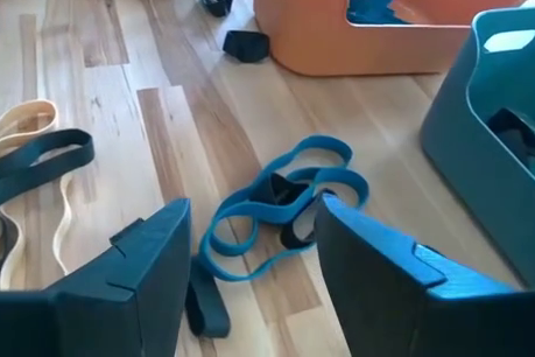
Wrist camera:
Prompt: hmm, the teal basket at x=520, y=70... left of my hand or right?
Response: right

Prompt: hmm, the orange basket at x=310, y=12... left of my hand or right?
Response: right

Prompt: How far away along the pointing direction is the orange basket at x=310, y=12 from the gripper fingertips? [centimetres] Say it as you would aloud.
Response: twenty-six centimetres

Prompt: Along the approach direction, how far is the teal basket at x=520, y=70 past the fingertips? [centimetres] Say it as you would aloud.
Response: twenty-eight centimetres

